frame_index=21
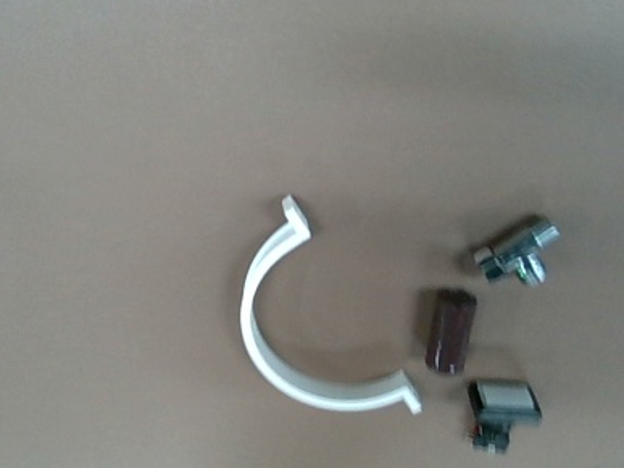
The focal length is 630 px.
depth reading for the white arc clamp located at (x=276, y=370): 49 centimeters
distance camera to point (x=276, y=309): 48 centimeters
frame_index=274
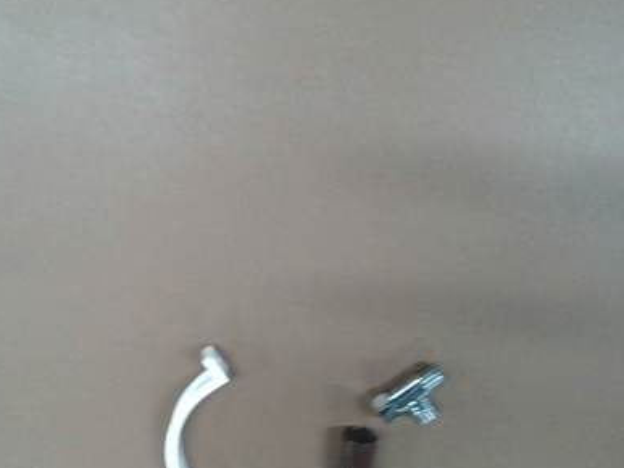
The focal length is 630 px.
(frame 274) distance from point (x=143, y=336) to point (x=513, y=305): 30 centimeters
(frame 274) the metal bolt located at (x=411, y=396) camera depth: 51 centimeters
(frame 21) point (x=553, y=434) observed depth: 54 centimeters
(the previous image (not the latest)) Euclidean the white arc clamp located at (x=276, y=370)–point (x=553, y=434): 25 centimeters
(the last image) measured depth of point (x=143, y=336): 50 centimeters
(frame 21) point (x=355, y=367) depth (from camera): 50 centimeters
